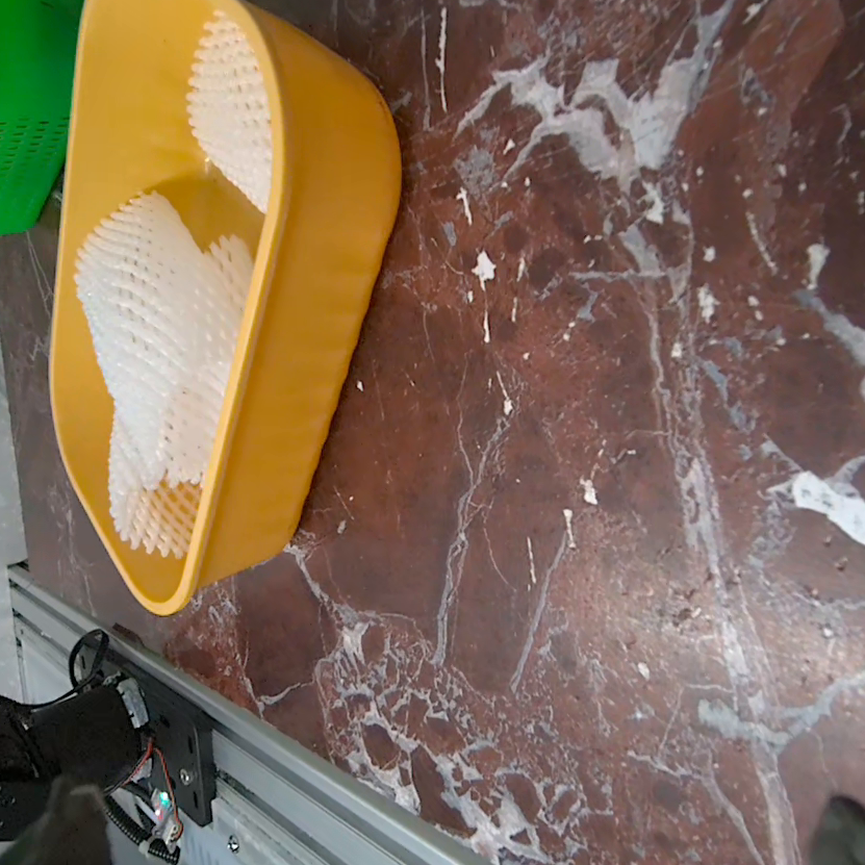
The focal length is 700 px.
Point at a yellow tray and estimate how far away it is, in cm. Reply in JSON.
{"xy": [320, 234], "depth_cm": 24.0}
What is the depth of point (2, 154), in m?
0.435
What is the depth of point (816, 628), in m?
0.187
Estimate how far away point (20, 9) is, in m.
0.389
